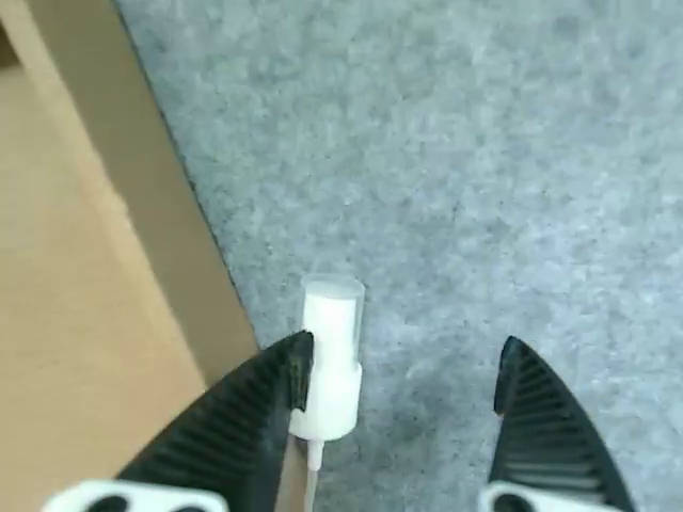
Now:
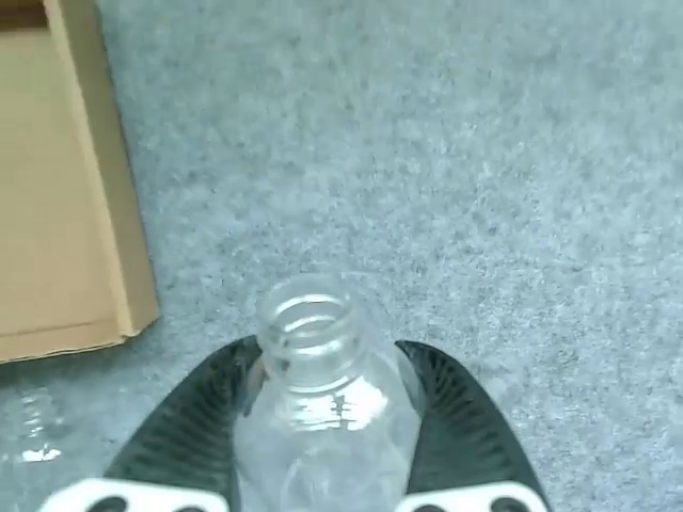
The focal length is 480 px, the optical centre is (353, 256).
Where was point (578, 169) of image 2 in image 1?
out of view
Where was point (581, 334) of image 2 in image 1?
out of view
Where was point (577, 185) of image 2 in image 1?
out of view
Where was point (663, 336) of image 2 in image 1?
out of view
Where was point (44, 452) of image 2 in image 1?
out of view
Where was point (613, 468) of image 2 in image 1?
out of view
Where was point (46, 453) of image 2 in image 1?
out of view
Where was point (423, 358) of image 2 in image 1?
on the gripper
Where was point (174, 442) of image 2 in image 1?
on the gripper
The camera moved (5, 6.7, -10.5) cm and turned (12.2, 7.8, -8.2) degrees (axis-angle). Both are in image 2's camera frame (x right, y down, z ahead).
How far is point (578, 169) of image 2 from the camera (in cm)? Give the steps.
In image 1: out of view, so can't triangulate
Estimated depth ≈ 24.4 cm
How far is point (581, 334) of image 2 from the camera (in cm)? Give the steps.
In image 1: out of view, so can't triangulate
Estimated depth ≈ 25.6 cm
